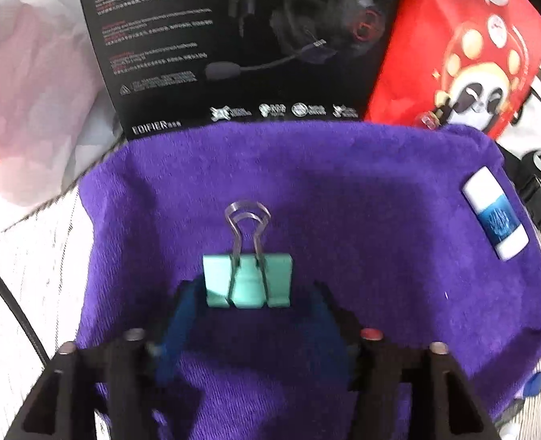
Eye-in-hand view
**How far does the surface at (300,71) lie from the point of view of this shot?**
Measured from the camera, the surface at (300,71) is 15.3 cm away.

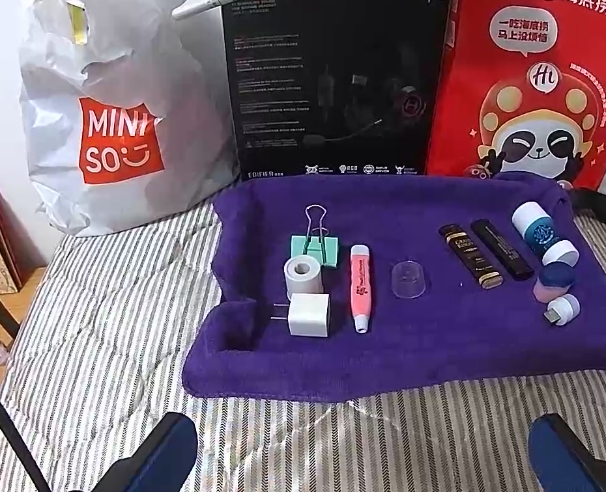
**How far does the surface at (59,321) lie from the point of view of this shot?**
Measured from the camera, the surface at (59,321) is 34.0 cm away.

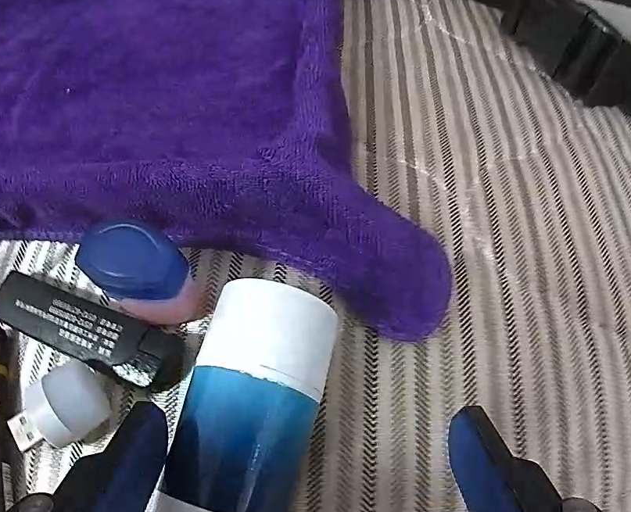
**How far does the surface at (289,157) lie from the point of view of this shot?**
Measured from the camera, the surface at (289,157) is 14.3 cm away.

